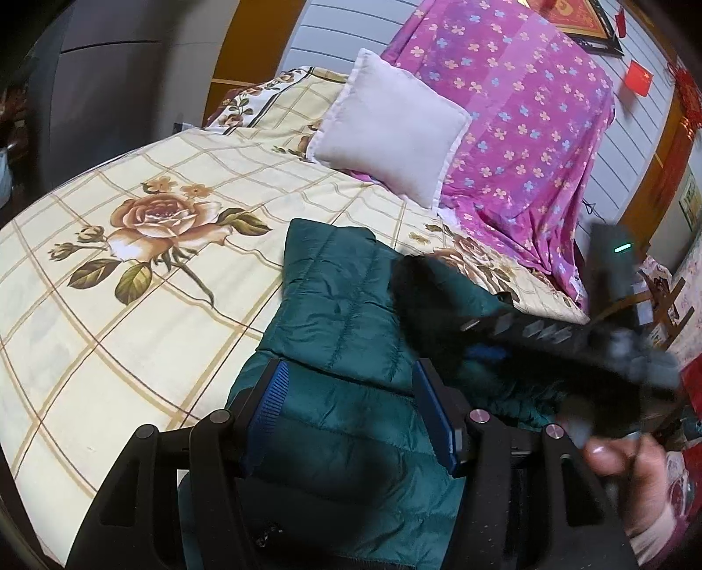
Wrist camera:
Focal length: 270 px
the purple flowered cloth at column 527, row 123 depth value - 65.2 cm
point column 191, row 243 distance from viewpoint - 27.2 cm
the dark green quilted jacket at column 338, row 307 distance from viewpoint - 22.0 cm
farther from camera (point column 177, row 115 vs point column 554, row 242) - Point column 177, row 115
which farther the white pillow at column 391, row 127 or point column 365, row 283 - The white pillow at column 391, row 127
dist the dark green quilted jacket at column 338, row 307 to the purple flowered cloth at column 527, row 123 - 97.5 cm
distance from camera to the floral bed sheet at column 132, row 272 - 21.0 cm
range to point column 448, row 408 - 8.0 cm
